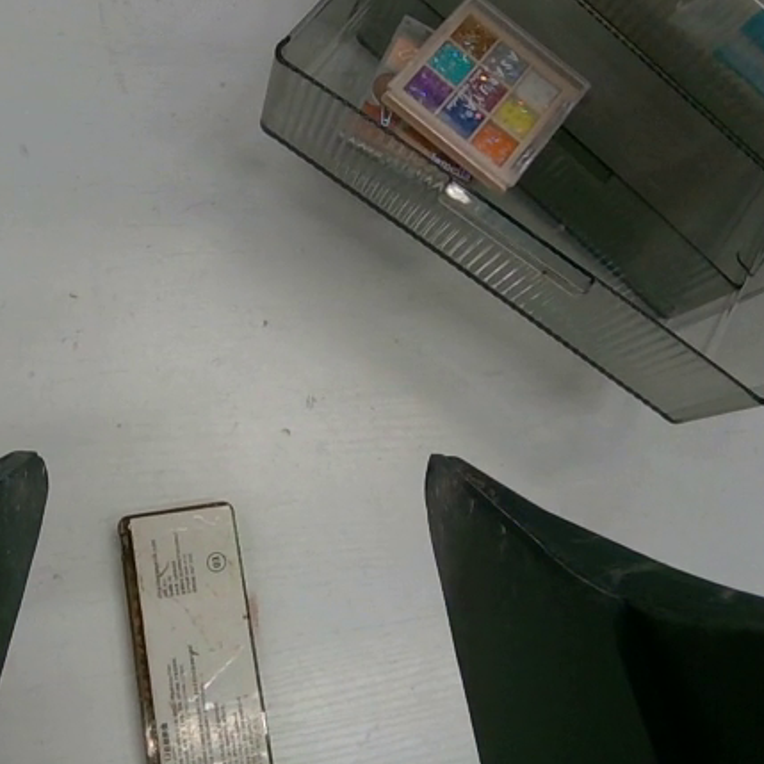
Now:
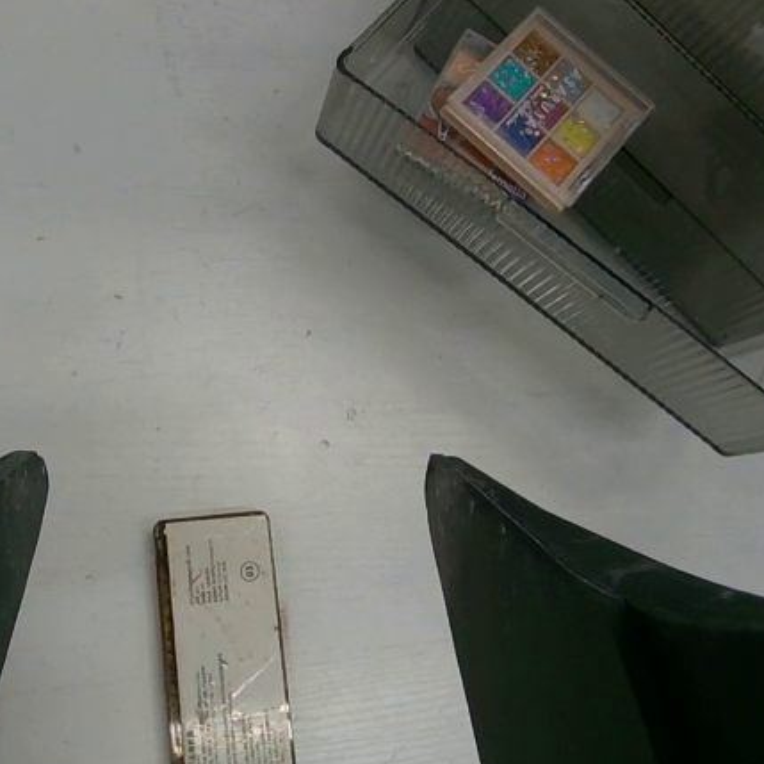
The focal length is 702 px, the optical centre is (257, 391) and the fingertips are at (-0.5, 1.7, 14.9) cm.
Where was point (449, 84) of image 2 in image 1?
[390, 71]
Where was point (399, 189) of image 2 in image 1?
[346, 176]
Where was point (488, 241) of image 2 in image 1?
[435, 223]
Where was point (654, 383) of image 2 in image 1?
[603, 356]
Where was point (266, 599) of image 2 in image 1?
[233, 589]
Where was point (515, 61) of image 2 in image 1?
[453, 46]
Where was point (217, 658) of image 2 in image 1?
[187, 650]
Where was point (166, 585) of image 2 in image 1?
[133, 580]
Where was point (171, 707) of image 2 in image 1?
[144, 701]
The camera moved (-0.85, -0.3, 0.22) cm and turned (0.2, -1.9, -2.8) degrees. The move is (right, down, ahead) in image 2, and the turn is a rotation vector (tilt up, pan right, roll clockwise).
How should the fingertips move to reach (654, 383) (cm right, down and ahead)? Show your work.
Same point in image 1: (603, 356)
Lens distortion: small, but the point shifts too little to triangulate reliably
Depth by eye ≈ 29.7 cm
Right of the camera ≈ 17.0 cm
Down from the camera ≈ -0.3 cm
Offset = (right, down, depth) − fingertips = (17.0, -0.3, 29.7) − (-0.5, 1.7, 14.9) = (17.5, -2.0, 14.8) cm
Between the fingers? no
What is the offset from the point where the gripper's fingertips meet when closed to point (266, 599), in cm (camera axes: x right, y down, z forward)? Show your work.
Same point in image 1: (233, 589)
Lens distortion: small
Corrected for the turn = (233, 589) rotated by (-0.2, 1.9, 2.8) degrees = (247, 591)
Disparity in x = 247 − 266 = -19 px
Pixels from centre = 247 − 257 = -10 px
Depth = (focal length × move right − pixels from centre × move ahead) / disparity = (702 × (-0.85) − (-10) × 0.22) / (-19) = (-596.7 − (-2.2)) / (-19) = -594.5 / (-19) = 31.3 cm
Right of the camera = (x − centre x) × depth / focal length = (266 − 257) × 31.3 / 702 = 0.4 cm
Down from the camera = (y − centre y) × depth / focal length = (599 − 391) × 31.3 / 702 = 9.3 cm
Offset = (right, down, depth) − fingertips = (0.4, 9.3, 31.3) − (-0.5, 1.7, 14.9) = (0.9, 7.6, 16.4) cm
Between the fingers? no
